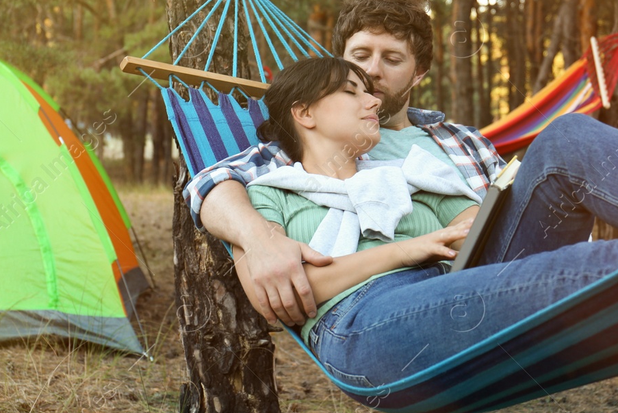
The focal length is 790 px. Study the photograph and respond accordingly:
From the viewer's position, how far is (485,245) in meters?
1.38

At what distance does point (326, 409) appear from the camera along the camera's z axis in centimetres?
250

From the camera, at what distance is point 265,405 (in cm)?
181

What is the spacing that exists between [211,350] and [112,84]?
7738 mm

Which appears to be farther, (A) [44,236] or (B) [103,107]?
(B) [103,107]

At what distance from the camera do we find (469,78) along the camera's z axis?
27.2ft

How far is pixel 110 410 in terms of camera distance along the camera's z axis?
237 centimetres

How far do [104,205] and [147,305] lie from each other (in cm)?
57

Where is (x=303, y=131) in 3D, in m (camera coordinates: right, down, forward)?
(-0.01, -0.16, 1.66)

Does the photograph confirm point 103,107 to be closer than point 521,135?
No

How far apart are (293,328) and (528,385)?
43 cm

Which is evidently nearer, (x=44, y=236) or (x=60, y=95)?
(x=44, y=236)

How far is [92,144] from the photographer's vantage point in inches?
144

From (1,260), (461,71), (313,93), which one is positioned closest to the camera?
(313,93)

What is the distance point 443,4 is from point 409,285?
12.4 metres

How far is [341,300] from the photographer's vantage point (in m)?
1.37

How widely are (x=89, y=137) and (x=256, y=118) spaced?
2.33m

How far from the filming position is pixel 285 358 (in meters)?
3.27

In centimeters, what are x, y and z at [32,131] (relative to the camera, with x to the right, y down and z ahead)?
(-112, -30, 321)

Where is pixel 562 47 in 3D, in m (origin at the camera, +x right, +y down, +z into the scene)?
(2.61, -1.64, 8.05)

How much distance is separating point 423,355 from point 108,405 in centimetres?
148

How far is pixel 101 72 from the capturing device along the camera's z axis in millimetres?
8228

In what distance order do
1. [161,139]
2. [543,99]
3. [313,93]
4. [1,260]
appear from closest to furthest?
[313,93] < [1,260] < [543,99] < [161,139]
